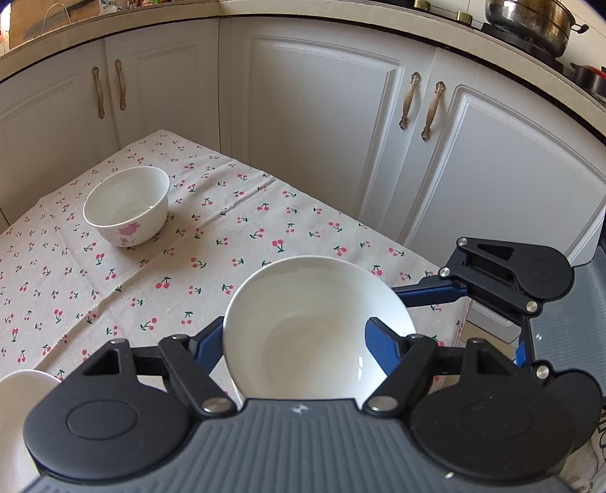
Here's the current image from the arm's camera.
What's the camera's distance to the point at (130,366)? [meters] Approximately 0.070 m
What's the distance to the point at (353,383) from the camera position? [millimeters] Approximately 149 mm
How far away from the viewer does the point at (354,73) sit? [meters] Approximately 0.560 m
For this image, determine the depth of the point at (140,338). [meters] Approximately 0.218 m
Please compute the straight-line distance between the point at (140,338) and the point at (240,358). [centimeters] Approximately 14.5 cm
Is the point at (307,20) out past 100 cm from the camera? No
